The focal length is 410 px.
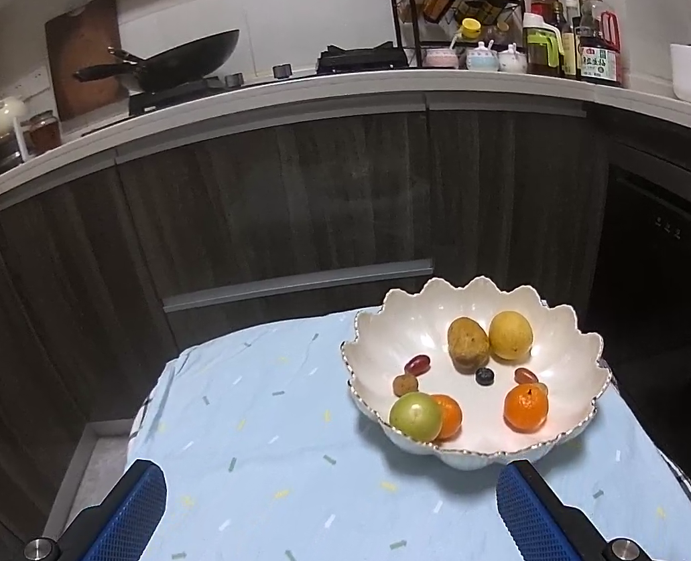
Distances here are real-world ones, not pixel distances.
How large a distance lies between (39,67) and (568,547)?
1.599 m

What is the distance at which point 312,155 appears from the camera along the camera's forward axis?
2.378 ft

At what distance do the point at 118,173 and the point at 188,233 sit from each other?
0.624 ft

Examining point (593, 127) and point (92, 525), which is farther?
point (593, 127)

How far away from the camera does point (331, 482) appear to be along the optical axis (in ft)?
1.137

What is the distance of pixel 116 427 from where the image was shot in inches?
38.55

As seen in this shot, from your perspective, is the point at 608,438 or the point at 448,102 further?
the point at 448,102

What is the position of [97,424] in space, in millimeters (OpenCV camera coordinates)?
(-711, 387, 966)

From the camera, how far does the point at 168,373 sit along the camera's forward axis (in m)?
0.499

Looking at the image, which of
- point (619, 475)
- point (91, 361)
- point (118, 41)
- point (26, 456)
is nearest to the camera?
point (619, 475)

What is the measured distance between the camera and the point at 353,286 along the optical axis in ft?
2.808

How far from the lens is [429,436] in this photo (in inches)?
12.70

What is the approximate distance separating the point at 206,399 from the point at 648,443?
1.657 feet

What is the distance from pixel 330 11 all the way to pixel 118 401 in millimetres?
1261

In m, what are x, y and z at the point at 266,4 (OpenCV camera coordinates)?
(-0.221, -0.843, 1.018)

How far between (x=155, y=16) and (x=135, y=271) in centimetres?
84.1

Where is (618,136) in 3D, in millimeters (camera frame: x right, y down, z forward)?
(548, -317, 667)

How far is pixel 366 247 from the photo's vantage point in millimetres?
820

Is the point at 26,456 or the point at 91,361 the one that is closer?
the point at 26,456

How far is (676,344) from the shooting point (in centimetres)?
57.6

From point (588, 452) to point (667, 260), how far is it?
486 mm

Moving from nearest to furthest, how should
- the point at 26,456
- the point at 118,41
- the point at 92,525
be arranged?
1. the point at 92,525
2. the point at 26,456
3. the point at 118,41

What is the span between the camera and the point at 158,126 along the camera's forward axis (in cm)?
64.2
